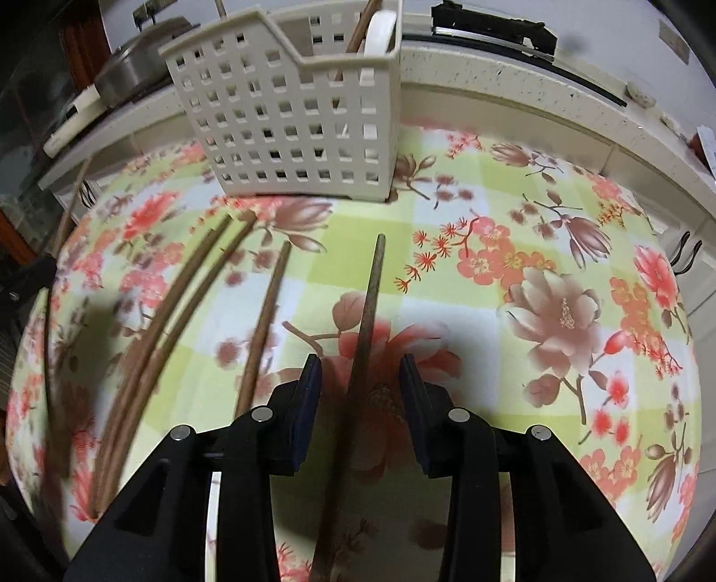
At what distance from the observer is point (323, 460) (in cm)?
11.0

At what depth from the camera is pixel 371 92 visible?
4.65 inches

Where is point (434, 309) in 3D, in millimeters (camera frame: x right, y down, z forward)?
(41, 7, 146)

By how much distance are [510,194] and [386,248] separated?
0.12 metres

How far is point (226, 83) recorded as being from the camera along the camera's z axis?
0.12 metres

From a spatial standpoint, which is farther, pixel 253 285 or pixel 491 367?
pixel 253 285

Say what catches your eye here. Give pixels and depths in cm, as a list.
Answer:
- white perforated plastic basket (291, 117): 13.8 cm
- worktop (448, 251): 16.6 cm

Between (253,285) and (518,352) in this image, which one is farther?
(253,285)

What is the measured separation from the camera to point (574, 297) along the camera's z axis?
0.14 meters

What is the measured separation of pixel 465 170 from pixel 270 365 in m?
0.22

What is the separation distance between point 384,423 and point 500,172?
22.8cm

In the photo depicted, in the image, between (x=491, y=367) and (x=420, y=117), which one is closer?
(x=491, y=367)

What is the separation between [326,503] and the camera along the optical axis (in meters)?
0.10

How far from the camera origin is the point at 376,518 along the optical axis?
94 mm

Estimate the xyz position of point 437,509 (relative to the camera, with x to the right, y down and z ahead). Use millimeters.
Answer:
(35, 96, 93)

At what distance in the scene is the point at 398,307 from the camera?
0.486 ft

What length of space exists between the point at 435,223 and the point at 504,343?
9.2 cm

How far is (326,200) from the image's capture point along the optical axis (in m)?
0.20
